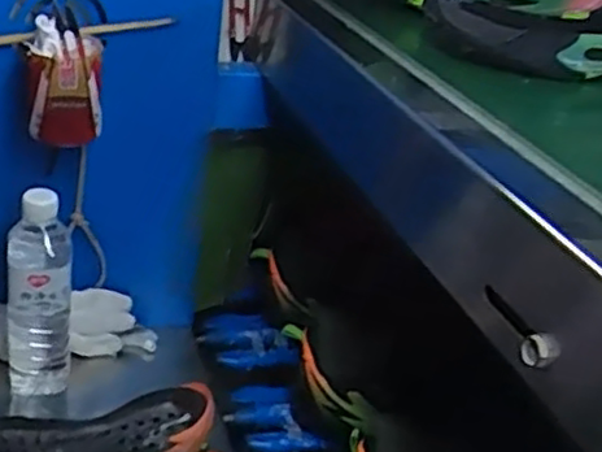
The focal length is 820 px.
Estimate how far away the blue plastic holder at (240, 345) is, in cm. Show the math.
Edges: (195, 341), (295, 341)
True size ≈ 12.0 cm
Size in pixels = 295 − 195 = 100 px
Distance = focal length × true size / size in pixels = 820 × 12.0 / 100 = 98.4 cm
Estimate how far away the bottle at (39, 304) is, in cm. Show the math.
Edges: (39, 186), (39, 395)
True size ≈ 20.1 cm
Size in pixels = 395 − 186 = 209 px
Distance = focal length × true size / size in pixels = 820 × 20.1 / 209 = 78.9 cm
